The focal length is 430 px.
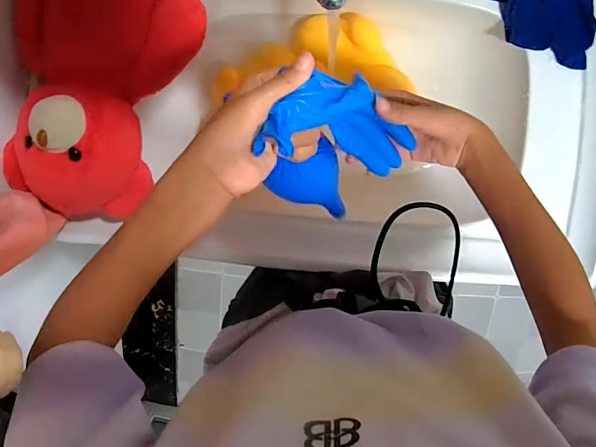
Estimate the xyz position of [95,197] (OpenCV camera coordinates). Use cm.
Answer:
(-23.5, -2.7, 46.4)

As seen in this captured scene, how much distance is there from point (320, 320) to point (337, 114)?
0.17 meters

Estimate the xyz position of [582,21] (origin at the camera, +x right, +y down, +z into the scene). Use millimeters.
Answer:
(384, -253, 433)

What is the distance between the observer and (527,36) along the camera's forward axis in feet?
1.46

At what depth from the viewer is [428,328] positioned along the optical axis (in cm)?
32.7

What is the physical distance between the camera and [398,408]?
9.99 inches

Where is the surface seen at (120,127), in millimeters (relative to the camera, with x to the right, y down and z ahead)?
(-198, -105, 446)

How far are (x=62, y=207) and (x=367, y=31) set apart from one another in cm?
44.5

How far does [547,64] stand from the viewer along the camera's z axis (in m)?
0.46

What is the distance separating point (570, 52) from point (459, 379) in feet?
1.46

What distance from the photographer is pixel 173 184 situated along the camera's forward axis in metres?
0.28

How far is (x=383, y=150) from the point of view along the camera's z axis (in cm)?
37.3

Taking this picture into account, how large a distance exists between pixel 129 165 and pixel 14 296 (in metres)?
0.30

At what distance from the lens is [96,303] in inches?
11.25

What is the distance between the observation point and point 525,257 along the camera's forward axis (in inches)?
12.91

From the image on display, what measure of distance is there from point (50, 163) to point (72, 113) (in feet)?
0.21

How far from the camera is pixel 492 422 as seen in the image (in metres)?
0.22

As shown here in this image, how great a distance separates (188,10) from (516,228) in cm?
38.8
